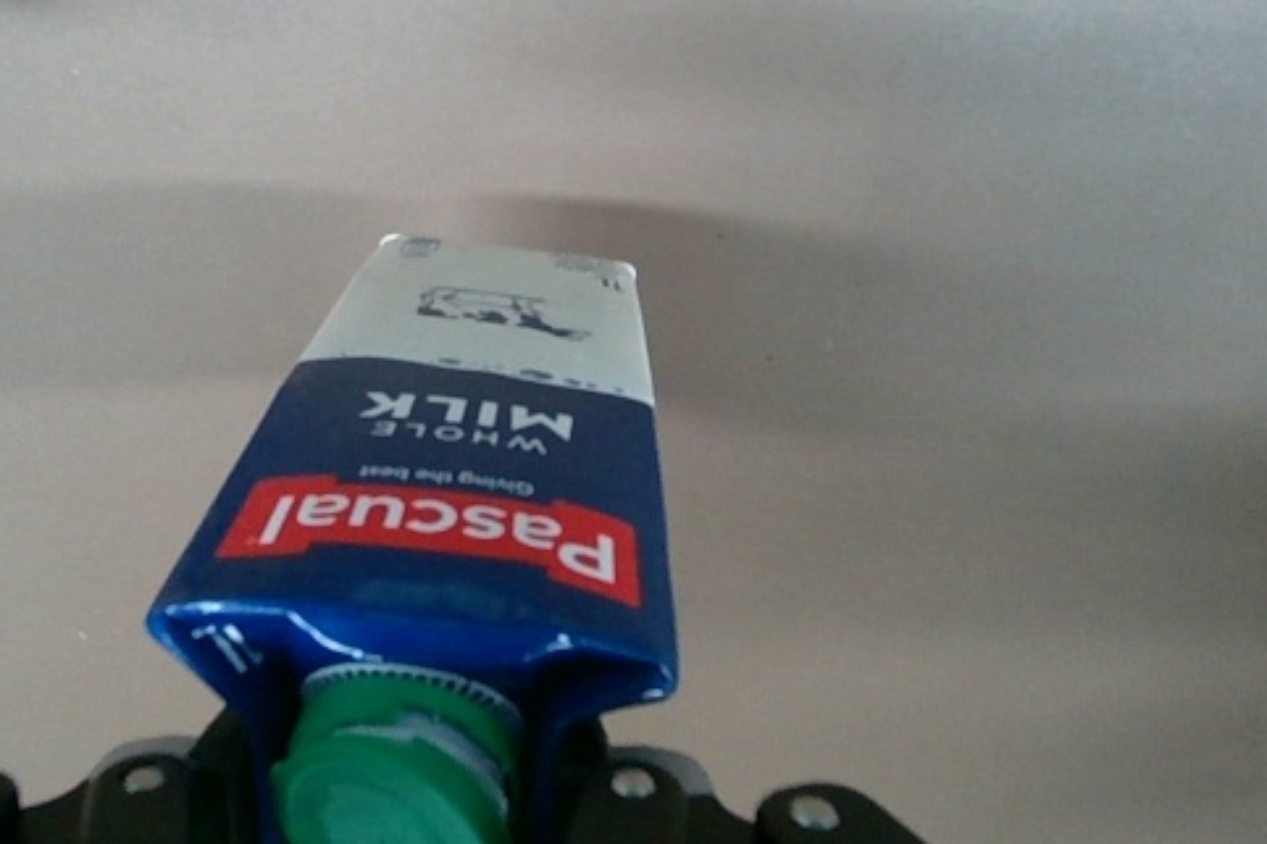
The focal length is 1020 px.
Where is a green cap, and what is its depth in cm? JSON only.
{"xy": [403, 834], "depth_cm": 11.3}
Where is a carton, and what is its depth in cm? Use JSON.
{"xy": [466, 471], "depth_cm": 14.2}
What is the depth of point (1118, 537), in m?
0.460
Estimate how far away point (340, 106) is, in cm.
40.2
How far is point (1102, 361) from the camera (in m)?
0.431
